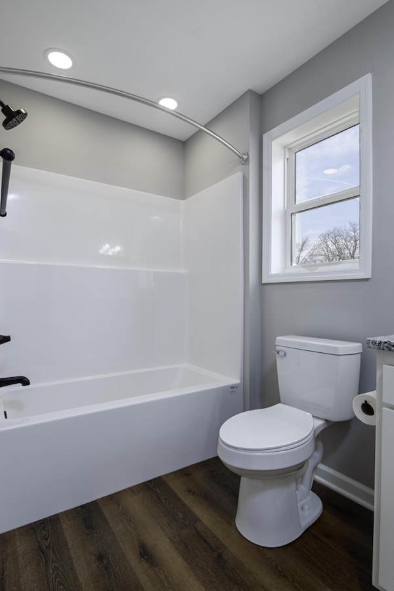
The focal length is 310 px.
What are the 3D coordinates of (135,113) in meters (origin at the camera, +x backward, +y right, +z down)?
(-2.40, -0.47, -1.39)

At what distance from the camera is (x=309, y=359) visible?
162cm

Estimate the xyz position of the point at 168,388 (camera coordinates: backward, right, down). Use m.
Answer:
(-2.57, -0.24, 0.77)

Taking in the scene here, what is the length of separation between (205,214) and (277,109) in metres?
0.86

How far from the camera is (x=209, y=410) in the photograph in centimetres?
200

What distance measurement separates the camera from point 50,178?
7.21ft

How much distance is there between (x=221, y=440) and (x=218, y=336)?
107 centimetres

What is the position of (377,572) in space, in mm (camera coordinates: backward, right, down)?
(-1012, 582, 895)

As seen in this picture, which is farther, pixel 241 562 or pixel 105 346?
pixel 105 346

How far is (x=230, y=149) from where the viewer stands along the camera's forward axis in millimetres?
2049

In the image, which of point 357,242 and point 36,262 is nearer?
point 357,242

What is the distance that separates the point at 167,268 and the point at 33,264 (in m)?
1.06

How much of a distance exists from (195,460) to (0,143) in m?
2.38

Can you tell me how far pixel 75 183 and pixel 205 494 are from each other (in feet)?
7.21

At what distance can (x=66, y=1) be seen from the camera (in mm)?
1498

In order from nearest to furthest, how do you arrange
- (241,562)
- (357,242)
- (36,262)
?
(241,562) → (357,242) → (36,262)

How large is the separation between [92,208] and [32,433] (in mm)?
1592

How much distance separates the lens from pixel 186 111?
2.39 metres

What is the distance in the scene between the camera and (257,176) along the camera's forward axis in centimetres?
217

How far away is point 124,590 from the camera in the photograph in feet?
3.62

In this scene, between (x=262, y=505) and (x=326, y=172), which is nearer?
(x=262, y=505)

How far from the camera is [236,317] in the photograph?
7.22 feet

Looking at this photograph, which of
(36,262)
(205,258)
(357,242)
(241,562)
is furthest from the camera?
(205,258)
